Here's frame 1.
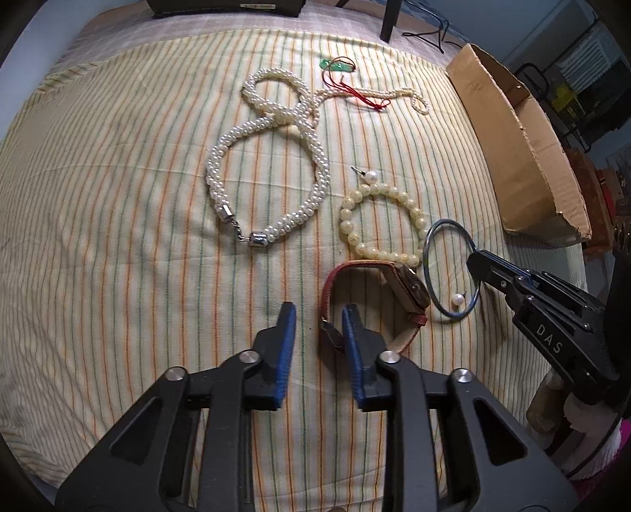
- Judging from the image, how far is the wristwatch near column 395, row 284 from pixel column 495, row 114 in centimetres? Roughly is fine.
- Roughly 20 centimeters.
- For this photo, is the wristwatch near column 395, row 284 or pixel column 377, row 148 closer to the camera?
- The wristwatch near column 395, row 284.
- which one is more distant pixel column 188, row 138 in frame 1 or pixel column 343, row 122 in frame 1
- Pixel column 343, row 122 in frame 1.
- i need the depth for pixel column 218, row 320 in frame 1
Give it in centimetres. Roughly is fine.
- Roughly 12 centimeters.
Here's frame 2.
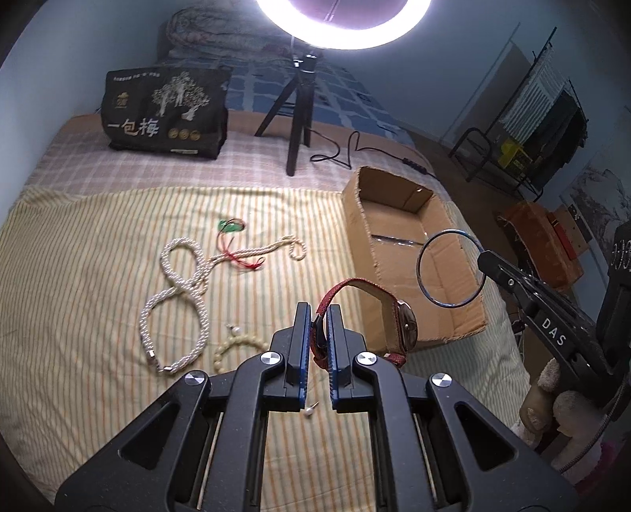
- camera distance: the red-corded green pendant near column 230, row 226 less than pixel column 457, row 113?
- Yes.
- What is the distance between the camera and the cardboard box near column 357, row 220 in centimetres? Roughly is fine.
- Roughly 30 centimeters.
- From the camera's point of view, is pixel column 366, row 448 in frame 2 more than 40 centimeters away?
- No.
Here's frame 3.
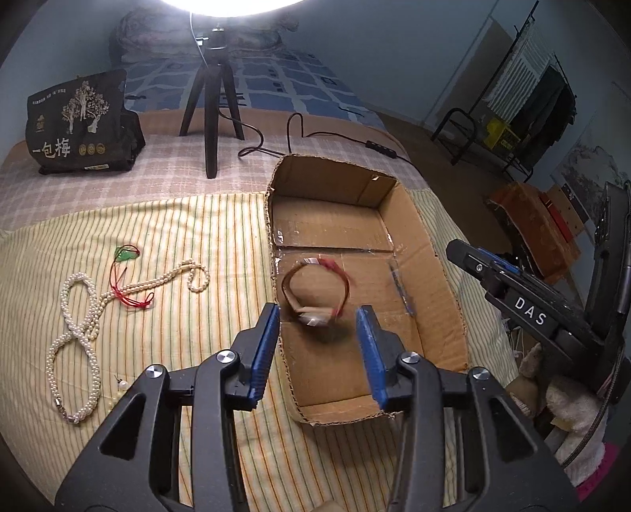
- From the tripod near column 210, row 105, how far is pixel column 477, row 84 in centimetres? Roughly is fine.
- Roughly 233 centimeters.
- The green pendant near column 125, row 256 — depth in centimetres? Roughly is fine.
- Roughly 20 centimeters.
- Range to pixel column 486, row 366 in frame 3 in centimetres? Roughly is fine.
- Roughly 25 centimeters.
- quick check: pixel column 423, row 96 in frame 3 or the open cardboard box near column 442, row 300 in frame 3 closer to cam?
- The open cardboard box near column 442, row 300 in frame 3.
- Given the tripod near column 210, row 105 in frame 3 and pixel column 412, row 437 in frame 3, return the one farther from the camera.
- The tripod near column 210, row 105 in frame 3.
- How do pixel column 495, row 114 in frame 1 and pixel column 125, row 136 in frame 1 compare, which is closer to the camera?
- Pixel column 125, row 136 in frame 1.
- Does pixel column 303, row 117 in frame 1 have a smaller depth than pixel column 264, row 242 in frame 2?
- Yes.
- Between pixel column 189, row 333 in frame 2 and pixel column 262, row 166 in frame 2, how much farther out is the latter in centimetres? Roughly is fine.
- Roughly 17 centimeters.
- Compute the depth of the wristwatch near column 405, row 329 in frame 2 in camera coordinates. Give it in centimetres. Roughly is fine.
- Roughly 12 centimeters.
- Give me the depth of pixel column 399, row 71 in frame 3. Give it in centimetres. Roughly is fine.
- Roughly 132 centimeters.
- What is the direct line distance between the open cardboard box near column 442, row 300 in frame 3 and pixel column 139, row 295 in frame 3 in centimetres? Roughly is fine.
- Roughly 30 centimeters.
